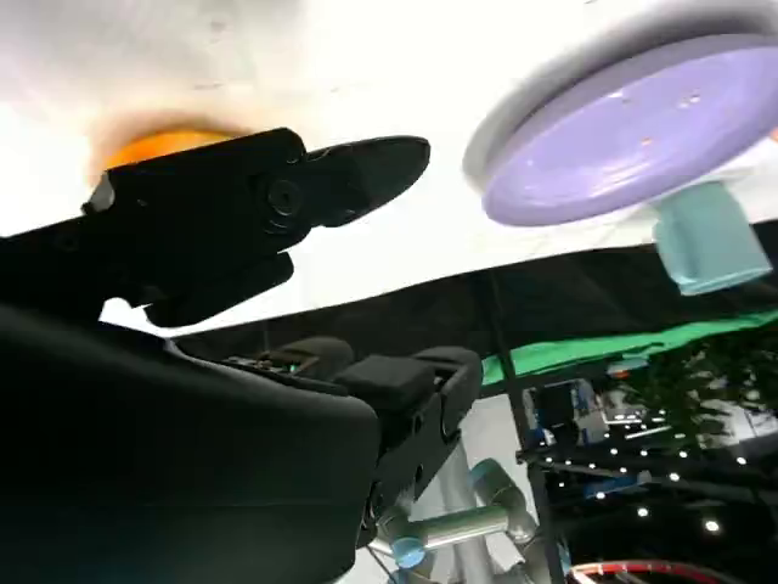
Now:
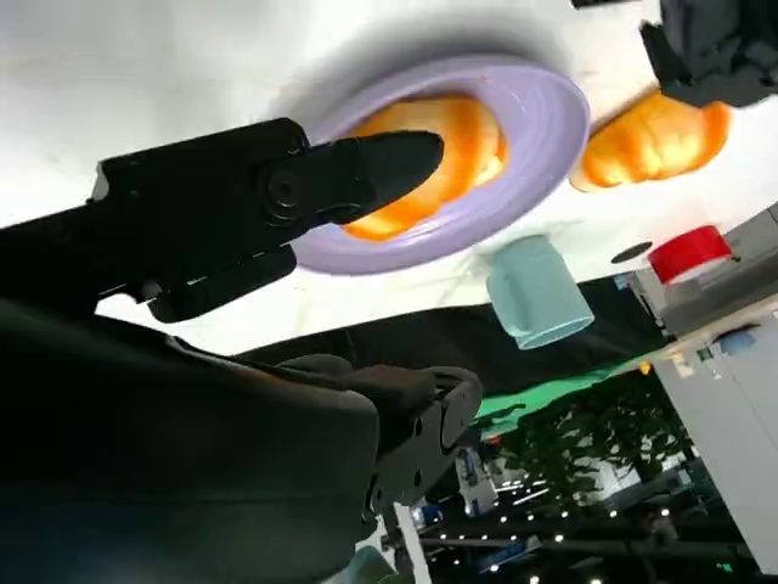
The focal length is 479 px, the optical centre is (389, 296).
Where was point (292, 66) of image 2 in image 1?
[532, 63]
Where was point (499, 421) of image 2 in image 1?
[629, 357]
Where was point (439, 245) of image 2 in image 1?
[616, 197]
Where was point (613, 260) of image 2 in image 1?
out of view
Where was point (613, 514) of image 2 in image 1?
[740, 460]
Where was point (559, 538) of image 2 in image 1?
[674, 476]
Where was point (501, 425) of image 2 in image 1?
[630, 360]
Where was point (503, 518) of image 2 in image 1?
[614, 450]
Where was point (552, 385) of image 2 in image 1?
[695, 326]
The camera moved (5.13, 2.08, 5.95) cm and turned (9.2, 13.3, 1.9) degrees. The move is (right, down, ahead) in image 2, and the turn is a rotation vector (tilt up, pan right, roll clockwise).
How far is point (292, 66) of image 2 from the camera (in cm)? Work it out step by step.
Match in image 1: (532, 63)
Lens distortion: small
Corrected for the turn = (532, 63) rotated by (-9.2, -13.3, -1.9) degrees = (406, 156)
Disparity in x = 406 - 292 = 114 px
Pixels from centre = 406 - 389 = 17 px
Depth = (focal length × move right - pixels from centre × move ahead) / disparity = (479 × 5.13 - 17 × 5.95) / 114 = (2457.27 - 101.15) / 114 = 2356.12 / 114 = 20.7 cm
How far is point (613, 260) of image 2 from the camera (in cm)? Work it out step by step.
Match in image 1: out of view, so can't triangulate
Depth by eye ≈ 66.1 cm
